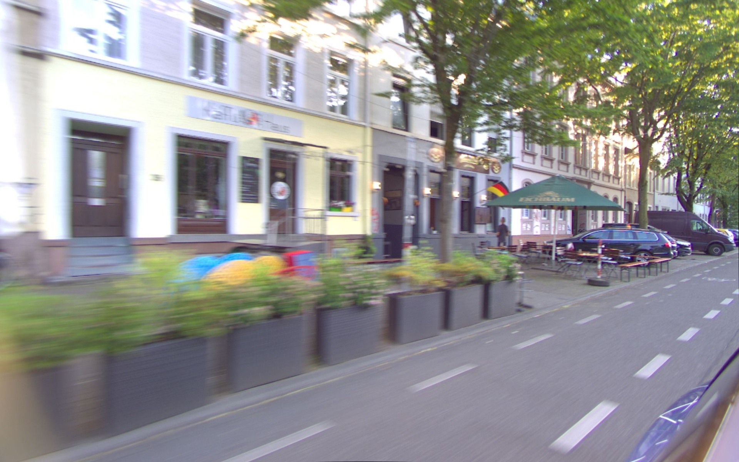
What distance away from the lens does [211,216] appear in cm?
997

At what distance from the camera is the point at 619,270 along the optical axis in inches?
528

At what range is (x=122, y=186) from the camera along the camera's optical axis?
30.9 ft

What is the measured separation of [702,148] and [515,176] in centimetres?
1418

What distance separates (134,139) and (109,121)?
0.57 metres

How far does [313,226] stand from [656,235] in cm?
1443

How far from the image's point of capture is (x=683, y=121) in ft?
76.2

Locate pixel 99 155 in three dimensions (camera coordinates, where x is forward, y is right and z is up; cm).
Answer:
(912, -633, 164)

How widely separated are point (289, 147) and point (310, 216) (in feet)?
6.65

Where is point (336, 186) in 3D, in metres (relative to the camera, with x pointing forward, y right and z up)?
(14.70, -1.06, 1.47)

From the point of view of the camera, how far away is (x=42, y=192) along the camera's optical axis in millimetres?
7591

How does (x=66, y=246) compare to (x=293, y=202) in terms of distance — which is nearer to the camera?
(x=66, y=246)

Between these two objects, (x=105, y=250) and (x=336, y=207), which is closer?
(x=105, y=250)

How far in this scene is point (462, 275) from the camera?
236 inches

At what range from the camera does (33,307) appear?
5883 millimetres

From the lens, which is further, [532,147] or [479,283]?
[532,147]

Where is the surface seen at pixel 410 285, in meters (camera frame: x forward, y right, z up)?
(8.90, 1.08, -1.32)

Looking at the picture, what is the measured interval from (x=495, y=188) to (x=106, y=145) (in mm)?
13904

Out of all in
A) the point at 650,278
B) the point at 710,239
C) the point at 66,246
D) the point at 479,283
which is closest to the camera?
the point at 479,283

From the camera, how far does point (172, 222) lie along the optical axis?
30.2 ft

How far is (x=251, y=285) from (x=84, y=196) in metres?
5.93

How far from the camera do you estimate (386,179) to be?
53.8 ft

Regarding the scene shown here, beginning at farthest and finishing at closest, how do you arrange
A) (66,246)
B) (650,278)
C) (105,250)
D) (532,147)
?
(532,147), (650,278), (105,250), (66,246)
